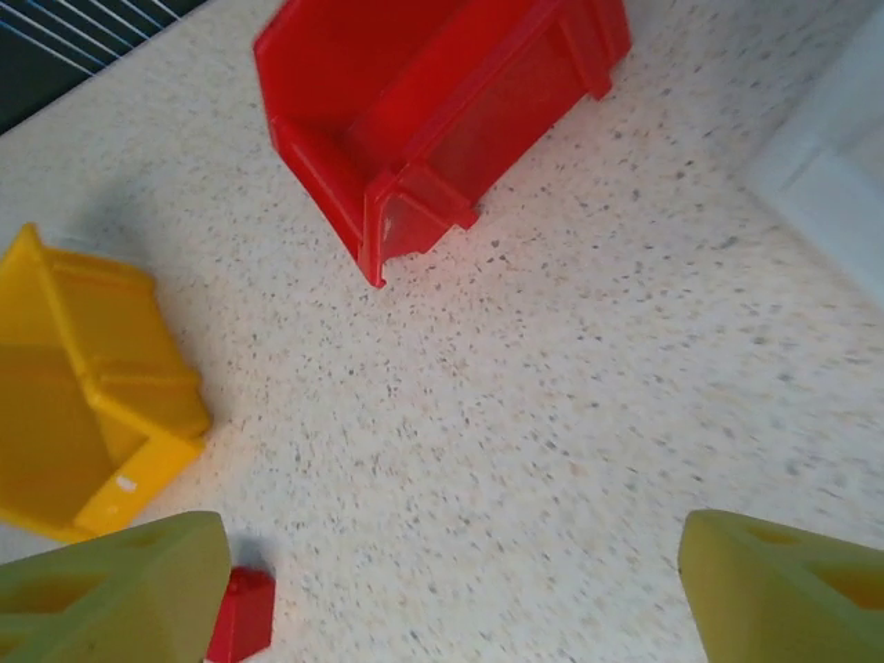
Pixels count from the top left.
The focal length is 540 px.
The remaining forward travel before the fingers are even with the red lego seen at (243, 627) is 12.7 cm.
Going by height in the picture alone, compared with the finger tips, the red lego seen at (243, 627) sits lower.
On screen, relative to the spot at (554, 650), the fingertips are higher.
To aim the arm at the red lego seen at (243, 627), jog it 11.3 cm left and 20.5 cm down.
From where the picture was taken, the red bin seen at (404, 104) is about 31.5 cm away.
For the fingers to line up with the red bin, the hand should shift 2.6 cm left.
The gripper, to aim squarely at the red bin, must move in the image up.
